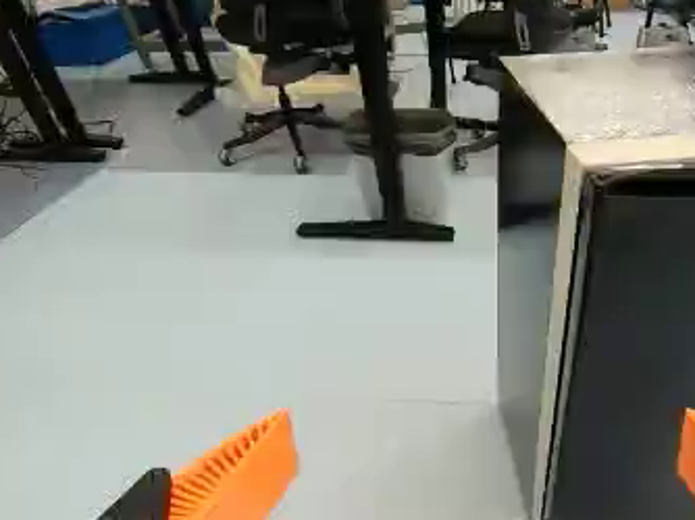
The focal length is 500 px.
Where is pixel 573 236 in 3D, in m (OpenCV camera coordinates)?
(0.224, -0.027, 0.469)

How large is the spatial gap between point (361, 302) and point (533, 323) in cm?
90.2

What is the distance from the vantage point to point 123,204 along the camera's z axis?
7.733 feet

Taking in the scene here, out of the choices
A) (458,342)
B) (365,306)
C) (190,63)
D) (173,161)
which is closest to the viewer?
(458,342)

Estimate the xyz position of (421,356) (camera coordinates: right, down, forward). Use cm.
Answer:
(19.3, 25.8, 131.4)

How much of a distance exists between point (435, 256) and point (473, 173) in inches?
25.55

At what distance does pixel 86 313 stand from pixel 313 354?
0.751 m

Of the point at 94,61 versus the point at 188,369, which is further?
the point at 94,61

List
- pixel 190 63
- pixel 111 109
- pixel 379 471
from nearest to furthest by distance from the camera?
pixel 379 471 → pixel 111 109 → pixel 190 63

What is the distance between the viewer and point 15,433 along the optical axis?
137.4 cm

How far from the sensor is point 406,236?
177.9 cm

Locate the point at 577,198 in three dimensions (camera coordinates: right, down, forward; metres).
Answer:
(0.217, -0.061, 0.447)

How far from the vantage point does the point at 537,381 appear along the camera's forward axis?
0.695 m

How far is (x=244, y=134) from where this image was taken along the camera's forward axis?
2.611m

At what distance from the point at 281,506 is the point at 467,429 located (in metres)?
0.416

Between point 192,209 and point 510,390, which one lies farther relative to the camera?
point 192,209

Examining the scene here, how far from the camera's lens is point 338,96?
2.916 metres

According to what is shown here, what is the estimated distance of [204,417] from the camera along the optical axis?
4.241 ft

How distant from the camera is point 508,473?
3.200ft

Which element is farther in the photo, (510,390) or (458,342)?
(458,342)

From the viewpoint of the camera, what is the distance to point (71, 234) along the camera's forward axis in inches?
86.70

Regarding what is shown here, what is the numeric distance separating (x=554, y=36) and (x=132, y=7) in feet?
10.864

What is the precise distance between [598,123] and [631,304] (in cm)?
19.6
